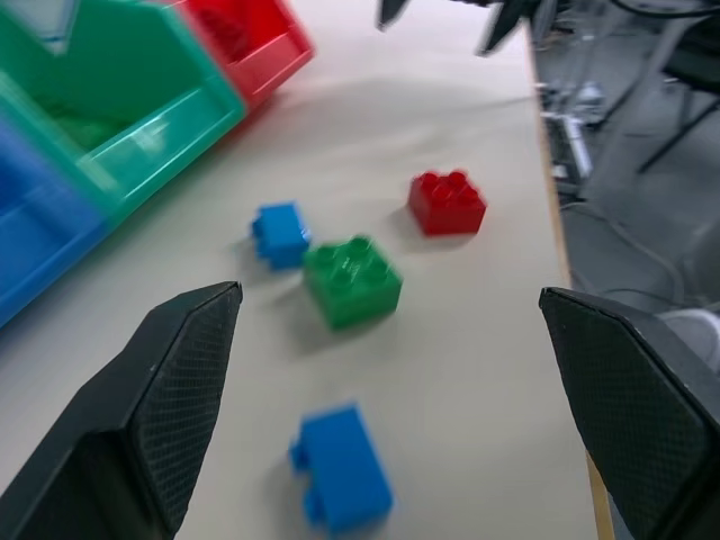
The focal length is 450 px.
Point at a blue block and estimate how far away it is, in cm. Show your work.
Position in the image: (349, 495)
Edges: (311, 479), (377, 458)
Span in pixels = sqrt((377 - 311)^2 + (479 - 458)^2) = 69 px
Actual span ≈ 2.0 cm
Distance = focal length * actual span / span in pixels = 450 * 2.0 / 69 = 13.0 cm
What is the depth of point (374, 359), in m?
0.179
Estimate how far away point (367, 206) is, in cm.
25.5
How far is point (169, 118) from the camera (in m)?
0.220
